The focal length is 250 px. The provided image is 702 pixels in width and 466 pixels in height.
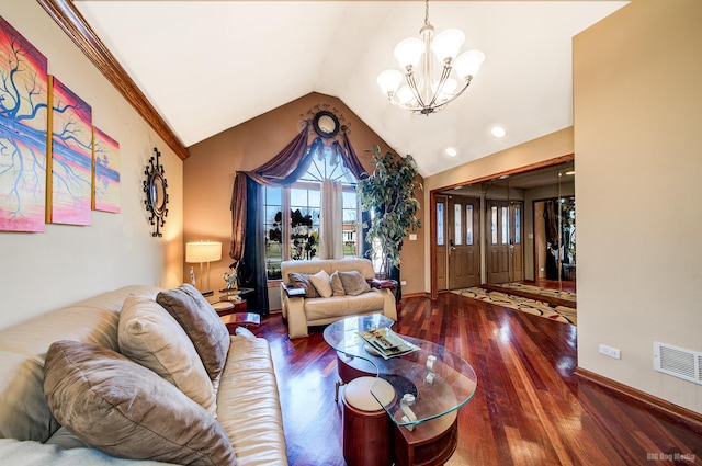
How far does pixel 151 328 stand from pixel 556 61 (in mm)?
3677

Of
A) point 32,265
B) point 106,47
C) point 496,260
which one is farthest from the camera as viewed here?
point 496,260

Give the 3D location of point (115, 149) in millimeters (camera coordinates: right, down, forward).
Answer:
(-1623, -575, 1759)

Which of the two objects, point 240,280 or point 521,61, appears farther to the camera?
point 240,280

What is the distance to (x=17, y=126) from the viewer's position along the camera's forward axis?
1.01 m

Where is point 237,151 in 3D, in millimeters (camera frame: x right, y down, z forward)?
(-1704, -1218, 3826)

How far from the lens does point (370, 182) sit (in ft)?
13.6

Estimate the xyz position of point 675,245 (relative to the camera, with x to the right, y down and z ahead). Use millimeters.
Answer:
(2235, 83, 1758)

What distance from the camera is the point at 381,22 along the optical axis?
8.95ft

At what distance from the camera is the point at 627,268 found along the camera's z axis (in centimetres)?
197

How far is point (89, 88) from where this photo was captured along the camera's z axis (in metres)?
1.50

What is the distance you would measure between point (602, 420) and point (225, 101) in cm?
420

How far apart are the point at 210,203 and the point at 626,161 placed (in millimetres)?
4499

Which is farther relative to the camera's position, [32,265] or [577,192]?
[577,192]

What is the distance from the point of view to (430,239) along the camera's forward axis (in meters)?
4.96

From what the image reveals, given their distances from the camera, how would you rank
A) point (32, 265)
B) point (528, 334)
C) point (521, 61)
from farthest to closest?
1. point (528, 334)
2. point (521, 61)
3. point (32, 265)

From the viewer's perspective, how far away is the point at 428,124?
12.4ft

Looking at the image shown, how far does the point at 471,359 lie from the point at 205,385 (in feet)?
7.85

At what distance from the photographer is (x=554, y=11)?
6.96 ft

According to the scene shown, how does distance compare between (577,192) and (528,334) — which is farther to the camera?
(528,334)

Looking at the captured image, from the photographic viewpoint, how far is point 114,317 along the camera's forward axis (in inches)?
47.1

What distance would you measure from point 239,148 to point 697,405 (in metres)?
5.09

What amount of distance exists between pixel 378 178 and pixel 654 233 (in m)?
3.00
